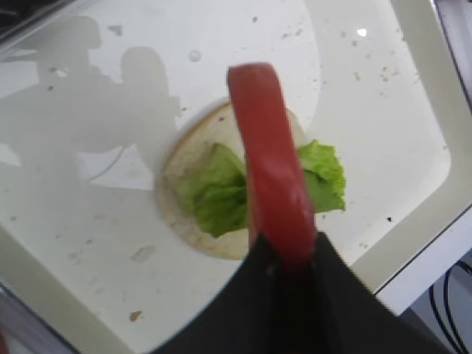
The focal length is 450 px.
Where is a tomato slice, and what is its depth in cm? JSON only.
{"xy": [282, 211], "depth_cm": 9.8}
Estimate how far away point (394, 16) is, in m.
0.271
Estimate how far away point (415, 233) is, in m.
0.305
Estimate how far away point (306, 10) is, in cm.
24.6
